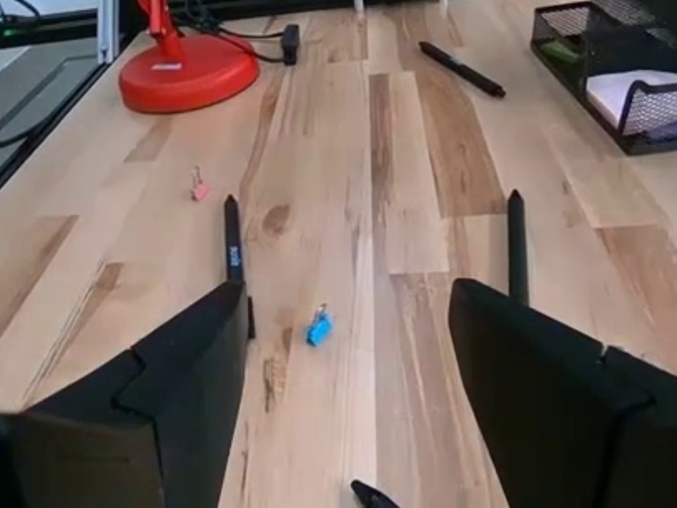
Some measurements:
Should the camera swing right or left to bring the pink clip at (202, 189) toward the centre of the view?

left

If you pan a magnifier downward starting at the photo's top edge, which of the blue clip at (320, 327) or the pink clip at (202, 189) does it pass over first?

the pink clip

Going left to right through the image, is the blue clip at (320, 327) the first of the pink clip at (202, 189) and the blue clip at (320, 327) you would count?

no

